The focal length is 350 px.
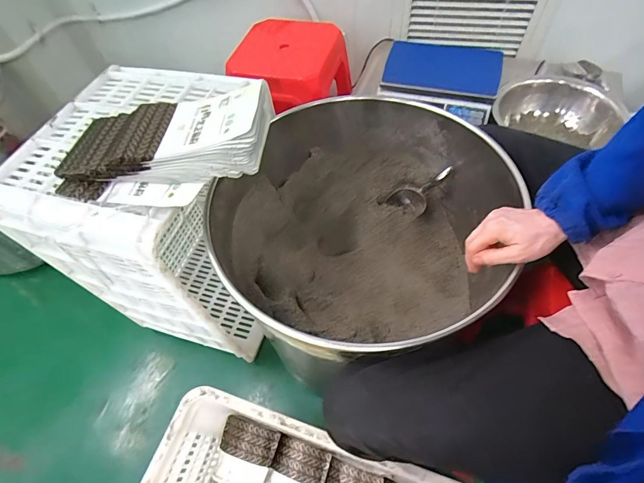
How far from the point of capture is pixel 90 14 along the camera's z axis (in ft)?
4.105

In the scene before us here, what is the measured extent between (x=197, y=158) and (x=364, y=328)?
439mm

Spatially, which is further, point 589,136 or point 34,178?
point 589,136

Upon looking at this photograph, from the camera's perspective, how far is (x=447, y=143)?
71.5 cm

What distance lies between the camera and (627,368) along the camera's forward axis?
351mm

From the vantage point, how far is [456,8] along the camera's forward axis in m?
1.093

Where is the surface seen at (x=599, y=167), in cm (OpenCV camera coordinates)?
(34.3, -9.2, 43.2)

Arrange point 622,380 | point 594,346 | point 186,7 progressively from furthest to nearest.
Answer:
point 186,7, point 594,346, point 622,380

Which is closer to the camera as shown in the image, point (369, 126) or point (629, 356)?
point (629, 356)

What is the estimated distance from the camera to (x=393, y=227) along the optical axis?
2.742ft

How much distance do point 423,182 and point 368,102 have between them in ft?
0.747

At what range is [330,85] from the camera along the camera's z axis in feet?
3.483

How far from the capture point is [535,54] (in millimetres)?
1086

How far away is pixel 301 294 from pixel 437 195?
1.285ft

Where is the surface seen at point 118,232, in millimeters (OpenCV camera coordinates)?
(-294, -12, 503)

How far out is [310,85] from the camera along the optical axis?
3.088 ft

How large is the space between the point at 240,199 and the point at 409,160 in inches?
15.71

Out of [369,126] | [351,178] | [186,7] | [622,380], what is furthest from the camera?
[186,7]

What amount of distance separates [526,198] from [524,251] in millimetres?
120

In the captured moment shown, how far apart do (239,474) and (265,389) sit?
259 mm

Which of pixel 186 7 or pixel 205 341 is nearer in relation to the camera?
pixel 205 341

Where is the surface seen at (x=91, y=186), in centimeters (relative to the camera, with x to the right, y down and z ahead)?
(-35.0, -8.5, 53.1)

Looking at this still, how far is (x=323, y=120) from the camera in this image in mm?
739
